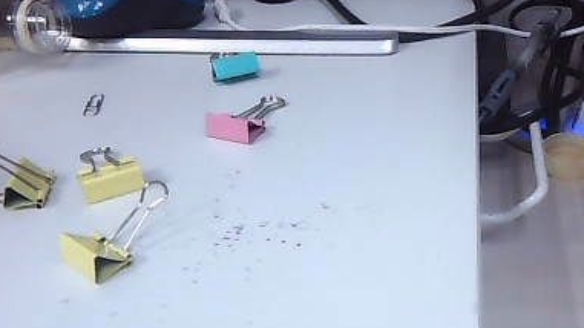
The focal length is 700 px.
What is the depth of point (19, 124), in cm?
37.6
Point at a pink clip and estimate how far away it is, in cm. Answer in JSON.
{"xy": [239, 127], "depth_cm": 34.2}
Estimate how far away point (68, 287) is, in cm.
26.2
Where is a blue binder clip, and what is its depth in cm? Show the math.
Position in the image: (230, 66)
Opposite edges: (212, 68), (258, 65)
Apparent size = √((258 − 212)² + (68 − 65)²) = 46 px
Real size ≈ 2.6 cm
Depth = focal length × real size / apparent size = 700 × 2.6 / 46 = 39.6 cm
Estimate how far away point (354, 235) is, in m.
0.28
